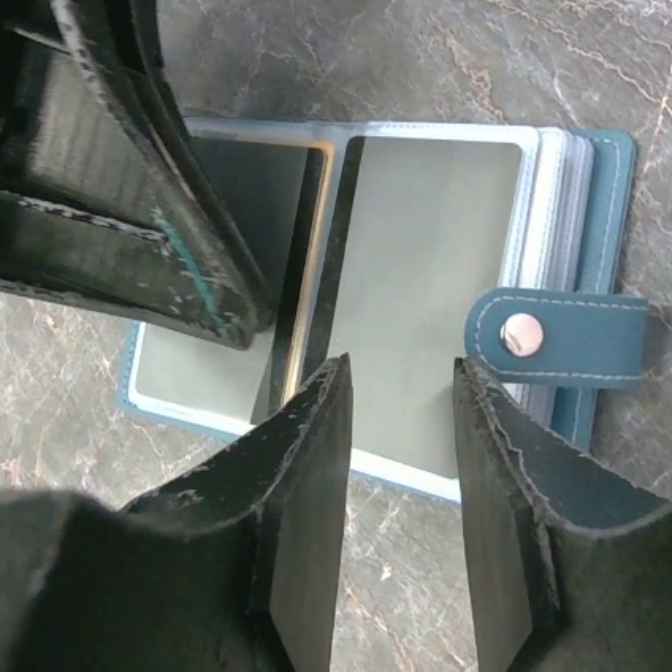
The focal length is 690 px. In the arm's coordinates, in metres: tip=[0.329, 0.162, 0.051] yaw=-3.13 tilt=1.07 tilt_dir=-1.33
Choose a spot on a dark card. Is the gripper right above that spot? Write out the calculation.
Dark card: pixel (298, 276)
Where the gripper would land: (464, 374)
Offset right in the picture ≈ -0.047 m
Offset up in the picture ≈ 0.029 m
Picture right, in the arm's axes = (cos(yaw), sin(yaw)) = (cos(-3.13), sin(-3.13)) = (-1.000, -0.012)
Picture up, in the arm's axes = (-sin(yaw), cos(yaw)) = (0.012, -1.000)
Move = offset right * picture right + offset up * picture up = -0.047 * (-1.000, -0.012) + 0.029 * (0.012, -1.000) = (0.047, -0.028) m
Goal = tip + move = (0.329, 0.162) + (0.047, -0.028) = (0.376, 0.134) m
Length of the move = sqrt(0.047^2 + (-0.028)^2) = 0.055 m
Lined up (within 0.02 m)? 0.055 >= 0.02, so no
